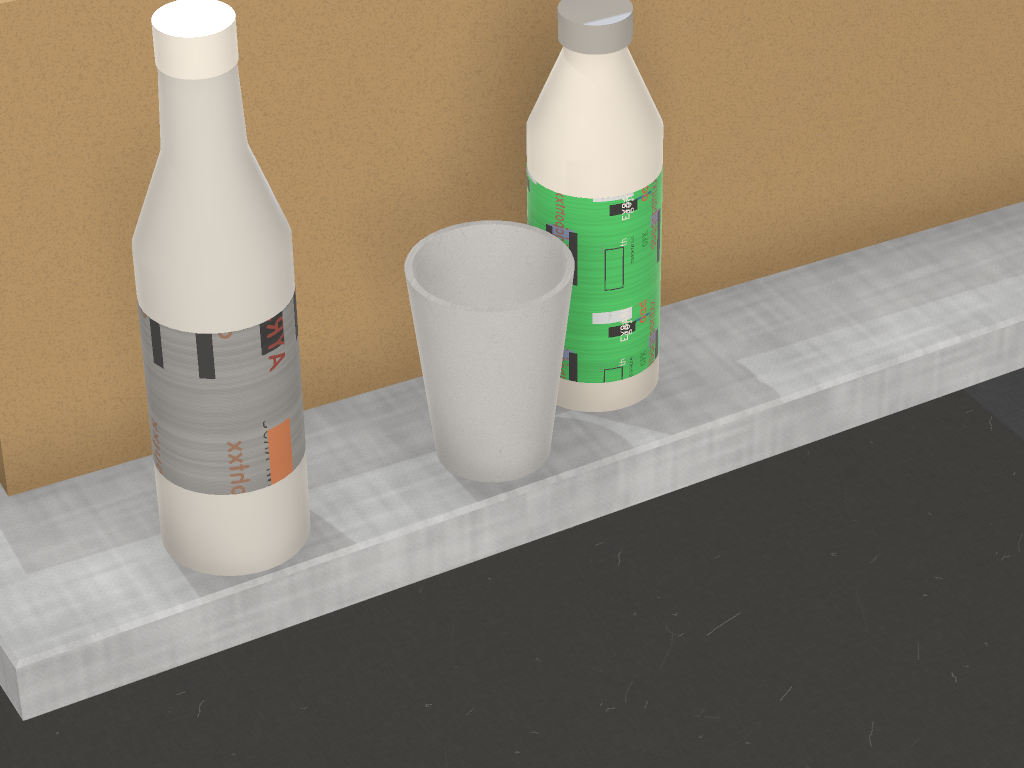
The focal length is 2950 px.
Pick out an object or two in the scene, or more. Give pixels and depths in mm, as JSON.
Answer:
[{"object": "bottle", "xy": [601, 204], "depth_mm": 1190}]

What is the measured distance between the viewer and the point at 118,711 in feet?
7.513

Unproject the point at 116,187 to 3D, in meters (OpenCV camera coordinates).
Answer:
(-0.155, -0.077, 1.152)

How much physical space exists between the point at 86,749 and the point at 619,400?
1.107m

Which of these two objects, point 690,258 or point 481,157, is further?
point 690,258

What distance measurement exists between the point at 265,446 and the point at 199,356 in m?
0.051

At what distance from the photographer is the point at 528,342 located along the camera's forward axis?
1165mm

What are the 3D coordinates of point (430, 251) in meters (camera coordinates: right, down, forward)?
(-0.033, -0.054, 1.195)

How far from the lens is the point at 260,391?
111.6 cm

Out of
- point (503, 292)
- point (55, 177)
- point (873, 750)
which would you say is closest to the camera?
point (55, 177)

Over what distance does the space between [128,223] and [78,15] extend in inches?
3.76

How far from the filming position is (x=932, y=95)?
1.324 metres

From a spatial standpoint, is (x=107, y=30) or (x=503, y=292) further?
(x=503, y=292)

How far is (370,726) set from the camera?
227.2cm

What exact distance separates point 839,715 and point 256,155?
1.208 m

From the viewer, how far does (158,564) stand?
116.8cm

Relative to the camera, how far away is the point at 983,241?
1356mm

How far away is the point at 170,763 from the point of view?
224.0cm
